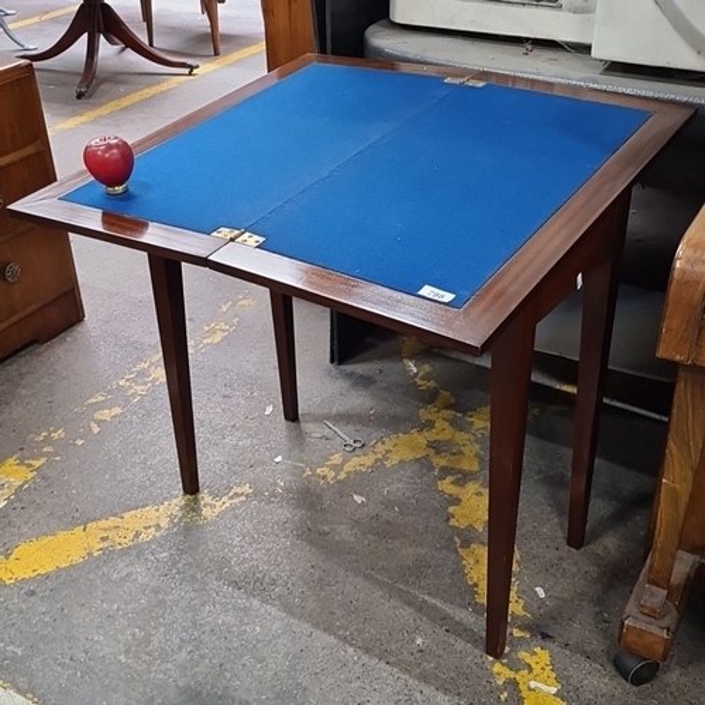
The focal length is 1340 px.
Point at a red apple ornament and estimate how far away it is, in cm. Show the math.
Position in the image: (109, 162)
Edge pixels: (99, 137), (123, 192)
Size in pixels = √((123 - 99)² + (192 - 137)²) = 60 px
Physical size ≈ 11.0 cm
Depth = focal length × physical size / size in pixels = 1340 × 11.0 / 60 = 245.7 cm
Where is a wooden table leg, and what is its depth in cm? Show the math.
Position in the image: (594, 364)
Edge pixels: (571, 544), (622, 195)
Size in pixels = √((622 - 571)² + (544 - 195)²) = 353 px
Physical size ≈ 70.7 cm
Depth = focal length × physical size / size in pixels = 1340 × 70.7 / 353 = 268.4 cm
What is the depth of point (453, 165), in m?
2.547
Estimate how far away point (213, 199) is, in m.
2.469
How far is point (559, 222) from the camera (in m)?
2.324
